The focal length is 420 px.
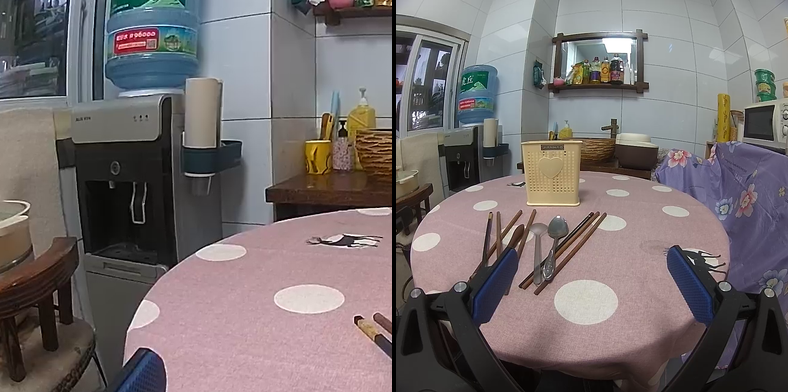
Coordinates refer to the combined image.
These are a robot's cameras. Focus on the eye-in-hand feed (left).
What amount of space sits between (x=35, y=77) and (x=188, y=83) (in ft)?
1.601

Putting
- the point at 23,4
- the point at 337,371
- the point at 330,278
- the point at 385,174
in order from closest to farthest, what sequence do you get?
the point at 337,371 < the point at 330,278 < the point at 385,174 < the point at 23,4

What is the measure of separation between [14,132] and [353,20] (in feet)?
3.718

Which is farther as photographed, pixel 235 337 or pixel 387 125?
pixel 387 125

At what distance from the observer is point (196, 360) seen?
0.312 metres

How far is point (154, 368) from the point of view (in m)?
0.105

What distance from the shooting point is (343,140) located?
126.2 centimetres

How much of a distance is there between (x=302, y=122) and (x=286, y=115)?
0.132 metres

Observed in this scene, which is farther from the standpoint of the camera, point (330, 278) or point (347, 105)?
point (347, 105)

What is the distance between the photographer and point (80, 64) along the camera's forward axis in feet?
3.942

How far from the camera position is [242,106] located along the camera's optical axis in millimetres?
1156

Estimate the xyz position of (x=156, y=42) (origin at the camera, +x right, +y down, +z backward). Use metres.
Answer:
(-0.118, -0.382, -1.022)

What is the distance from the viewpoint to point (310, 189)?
40.67 inches

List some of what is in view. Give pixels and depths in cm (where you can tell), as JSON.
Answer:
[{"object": "water dispenser", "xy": [141, 179]}, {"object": "small wooden stool", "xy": [24, 302], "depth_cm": 47.5}]

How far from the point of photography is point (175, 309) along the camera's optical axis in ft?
1.346

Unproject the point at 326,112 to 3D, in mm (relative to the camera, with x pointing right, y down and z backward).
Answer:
(448, -301, -1416)

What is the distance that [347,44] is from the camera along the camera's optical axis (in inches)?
52.66

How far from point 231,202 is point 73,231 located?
0.469 m
